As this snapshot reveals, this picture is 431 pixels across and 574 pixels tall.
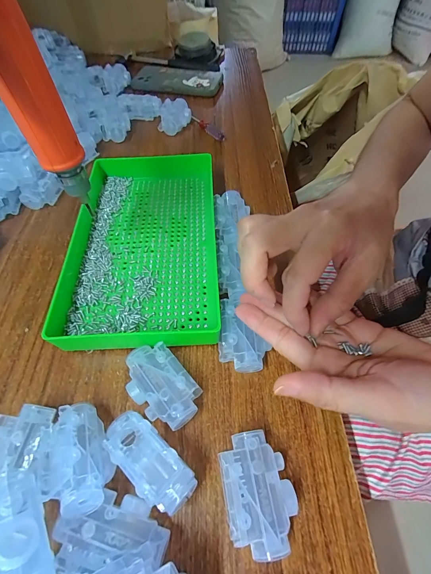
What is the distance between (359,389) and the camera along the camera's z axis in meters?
0.160

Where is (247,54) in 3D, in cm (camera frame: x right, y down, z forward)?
(6.6, -47.5, 58.7)

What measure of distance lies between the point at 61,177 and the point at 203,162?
0.607 feet

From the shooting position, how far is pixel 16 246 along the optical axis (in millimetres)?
339

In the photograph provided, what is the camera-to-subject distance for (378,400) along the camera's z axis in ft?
0.512

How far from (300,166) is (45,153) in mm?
953

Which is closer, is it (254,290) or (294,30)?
(254,290)

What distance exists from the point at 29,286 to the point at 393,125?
0.436 m

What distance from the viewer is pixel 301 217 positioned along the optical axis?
191 millimetres

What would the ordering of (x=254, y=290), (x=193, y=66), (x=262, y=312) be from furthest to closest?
(x=193, y=66) > (x=262, y=312) > (x=254, y=290)

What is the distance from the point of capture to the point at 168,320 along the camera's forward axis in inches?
10.71

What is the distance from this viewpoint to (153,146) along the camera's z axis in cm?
44.0

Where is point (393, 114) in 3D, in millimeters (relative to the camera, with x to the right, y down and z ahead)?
(207, -200, 333)

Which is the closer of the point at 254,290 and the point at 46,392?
the point at 254,290

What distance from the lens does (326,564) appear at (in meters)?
0.187

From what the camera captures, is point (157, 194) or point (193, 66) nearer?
point (157, 194)

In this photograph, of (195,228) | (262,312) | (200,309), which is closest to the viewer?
(262,312)

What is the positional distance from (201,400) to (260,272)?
0.423 ft

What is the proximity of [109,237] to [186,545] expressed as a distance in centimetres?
28.5

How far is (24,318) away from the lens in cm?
28.8

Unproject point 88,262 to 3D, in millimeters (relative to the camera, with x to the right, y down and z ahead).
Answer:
(-134, -26, 304)

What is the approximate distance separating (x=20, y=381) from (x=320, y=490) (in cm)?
26.1

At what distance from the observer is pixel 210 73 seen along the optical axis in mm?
529
